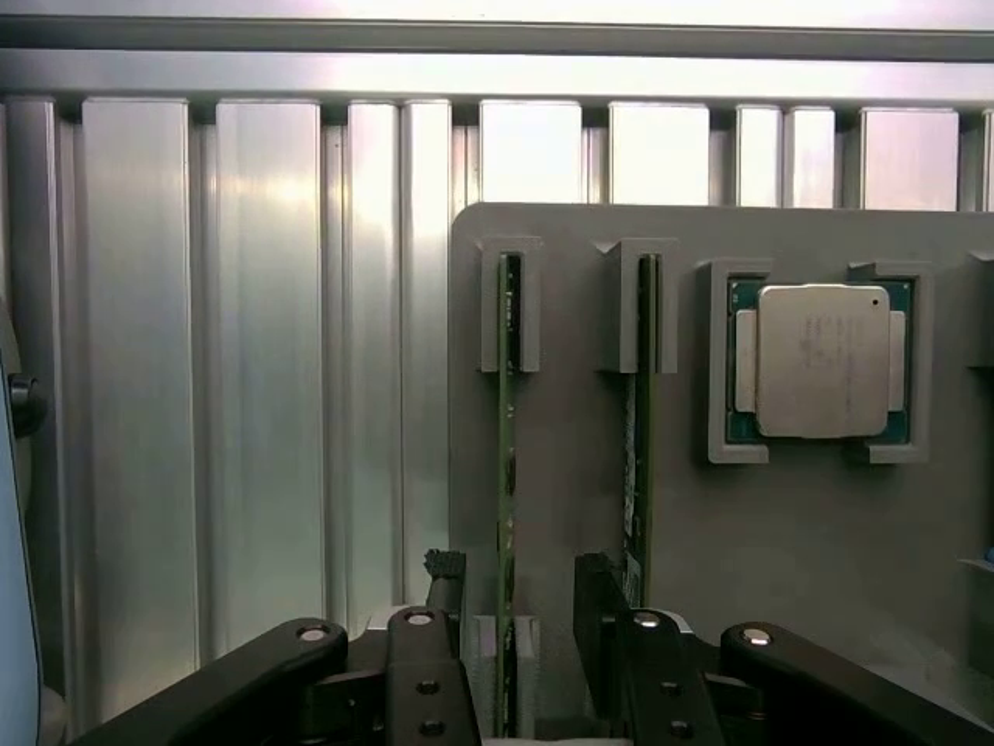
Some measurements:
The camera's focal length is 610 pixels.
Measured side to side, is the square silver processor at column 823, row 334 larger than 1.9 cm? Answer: yes
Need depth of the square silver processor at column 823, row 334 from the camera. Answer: 0.17 m
